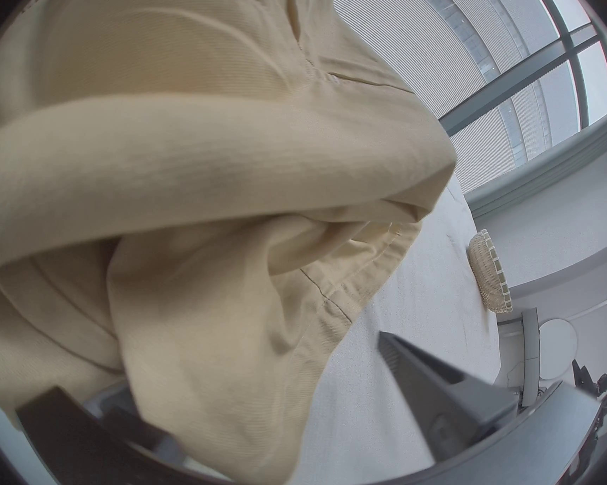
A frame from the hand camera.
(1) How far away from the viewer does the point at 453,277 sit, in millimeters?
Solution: That's 295 mm.
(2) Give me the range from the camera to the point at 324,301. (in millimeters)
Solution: Its depth is about 105 mm.
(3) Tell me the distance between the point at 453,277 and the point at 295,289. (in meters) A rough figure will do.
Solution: 0.36 m or so.
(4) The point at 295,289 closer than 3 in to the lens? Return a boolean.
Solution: False
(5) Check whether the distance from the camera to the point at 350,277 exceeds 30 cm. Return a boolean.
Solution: False
